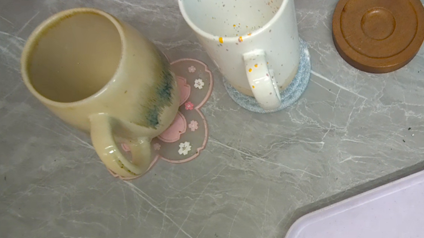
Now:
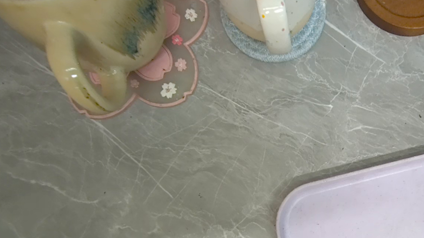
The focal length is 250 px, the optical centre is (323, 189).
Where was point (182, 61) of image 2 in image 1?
[194, 123]
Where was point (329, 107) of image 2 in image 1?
[321, 144]
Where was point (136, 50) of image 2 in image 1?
[157, 122]
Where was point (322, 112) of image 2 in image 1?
[315, 149]
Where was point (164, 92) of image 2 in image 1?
[181, 151]
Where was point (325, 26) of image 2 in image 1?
[311, 75]
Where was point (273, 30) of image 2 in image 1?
[262, 95]
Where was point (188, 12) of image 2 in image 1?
[196, 81]
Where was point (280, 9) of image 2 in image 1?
[266, 79]
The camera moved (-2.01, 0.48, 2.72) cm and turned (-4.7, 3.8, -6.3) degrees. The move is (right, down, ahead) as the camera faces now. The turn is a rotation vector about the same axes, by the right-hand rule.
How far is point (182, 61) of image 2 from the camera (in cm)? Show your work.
Same point in image 1: (194, 123)
Lens distortion: small, but non-square pixels can throw off triangulation
Depth by eye ≈ 24.0 cm
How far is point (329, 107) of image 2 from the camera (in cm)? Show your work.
Same point in image 1: (321, 144)
Lens distortion: small, but non-square pixels can throw off triangulation
Depth by eye ≈ 24.5 cm
